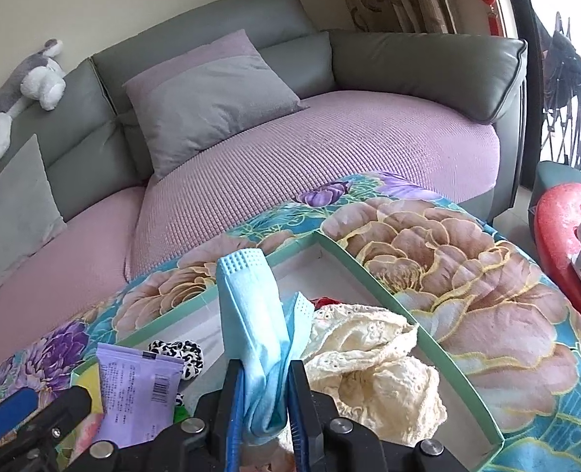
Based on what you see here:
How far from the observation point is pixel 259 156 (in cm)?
54.1

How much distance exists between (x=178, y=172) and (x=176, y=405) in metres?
0.571

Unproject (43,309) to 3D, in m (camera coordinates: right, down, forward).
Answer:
(-0.454, 0.114, 0.403)

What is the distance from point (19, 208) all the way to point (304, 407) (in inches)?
38.99

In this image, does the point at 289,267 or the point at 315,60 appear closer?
the point at 289,267

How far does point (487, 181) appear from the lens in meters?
0.567

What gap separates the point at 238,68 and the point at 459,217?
0.680 m

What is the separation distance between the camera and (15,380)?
0.271 metres

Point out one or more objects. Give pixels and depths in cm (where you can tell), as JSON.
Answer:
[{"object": "cream lace cloth", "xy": [377, 365]}, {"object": "red stool", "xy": [567, 224]}, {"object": "blue face mask", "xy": [250, 307], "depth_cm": 11.8}]

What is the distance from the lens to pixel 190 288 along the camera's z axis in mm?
316

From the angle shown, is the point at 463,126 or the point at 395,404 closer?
the point at 395,404

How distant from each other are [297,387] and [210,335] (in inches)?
7.13

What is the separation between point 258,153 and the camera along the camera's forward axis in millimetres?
555

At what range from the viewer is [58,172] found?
74.7 centimetres

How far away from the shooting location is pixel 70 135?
0.771 metres

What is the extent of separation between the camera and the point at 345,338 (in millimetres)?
145

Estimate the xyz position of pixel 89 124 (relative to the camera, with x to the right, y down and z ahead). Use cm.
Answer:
(-65.2, -41.3, 79.7)

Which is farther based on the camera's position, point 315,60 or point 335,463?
point 315,60
